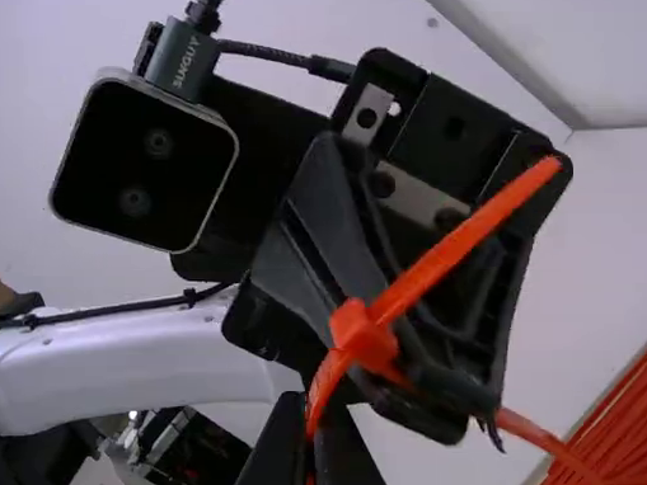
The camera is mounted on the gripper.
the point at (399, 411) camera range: 7.4 centimeters.
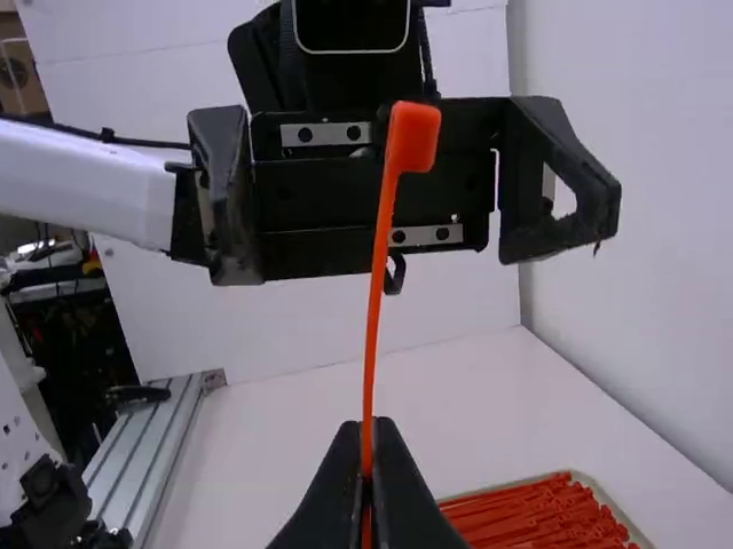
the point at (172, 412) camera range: 74.7 centimeters.
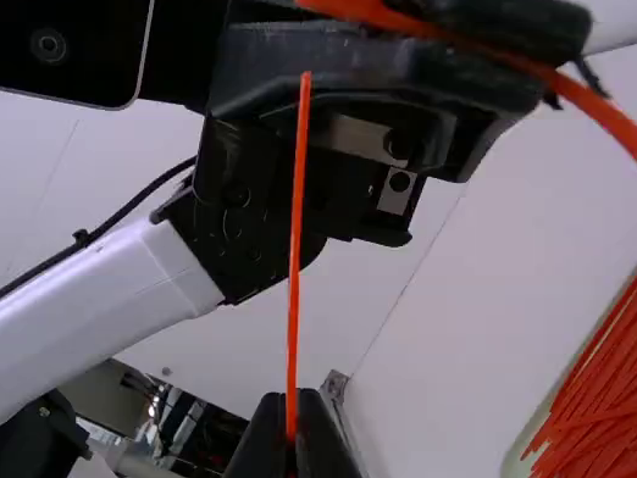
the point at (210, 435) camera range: 184.1 centimeters.
